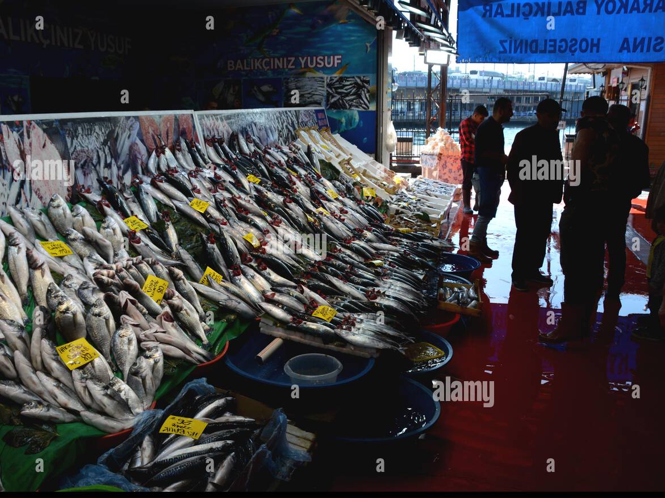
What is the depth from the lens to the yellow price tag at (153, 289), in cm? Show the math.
Edge pixels: (163, 279), (154, 301)
True span across the view ~ 16.2 cm
Span in the image = sqrt((163 - 154)**2 + (301 - 279)**2) = 24 px
Focal length ~ 500 px
Distance = focal length * true span / span in the image = 500 * 16.2 / 24 = 337.5 cm
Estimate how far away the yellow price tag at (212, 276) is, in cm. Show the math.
Edge pixels: (204, 272), (222, 280)
True span across the view ~ 16.3 cm
Span in the image = sqrt((222 - 204)**2 + (280 - 272)**2) = 20 px
Distance = focal length * true span / span in the image = 500 * 16.3 / 20 = 407.5 cm
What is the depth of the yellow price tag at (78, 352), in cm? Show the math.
Edge pixels: (61, 360), (93, 347)
True span across the view ~ 18.6 cm
Span in the image = sqrt((93 - 61)**2 + (360 - 347)**2) = 35 px
Distance = focal length * true span / span in the image = 500 * 18.6 / 35 = 265.7 cm
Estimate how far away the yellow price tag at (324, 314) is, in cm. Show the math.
Edge pixels: (315, 309), (335, 316)
True span across the view ~ 16.4 cm
Span in the image = sqrt((335 - 315)**2 + (316 - 309)**2) = 21 px
Distance = focal length * true span / span in the image = 500 * 16.4 / 21 = 390.5 cm
